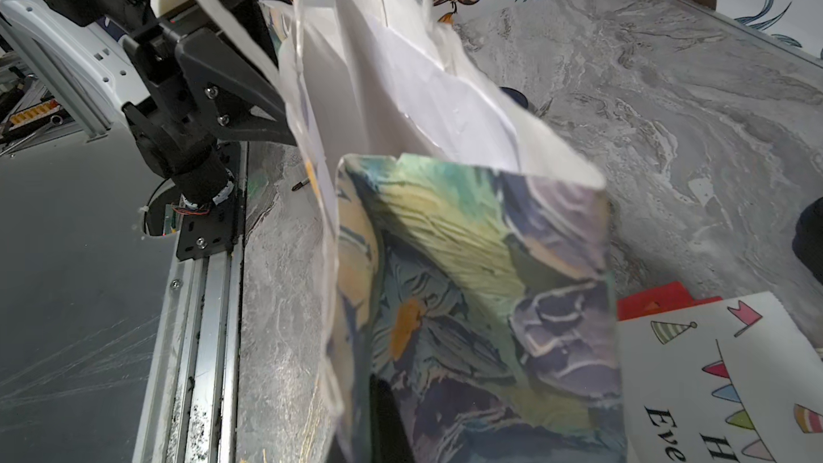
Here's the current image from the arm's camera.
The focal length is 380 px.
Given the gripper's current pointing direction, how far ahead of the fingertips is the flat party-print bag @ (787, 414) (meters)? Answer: 0.097 m
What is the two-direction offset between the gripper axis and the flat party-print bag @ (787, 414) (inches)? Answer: 10.4 in to the right, then 5.6 in down
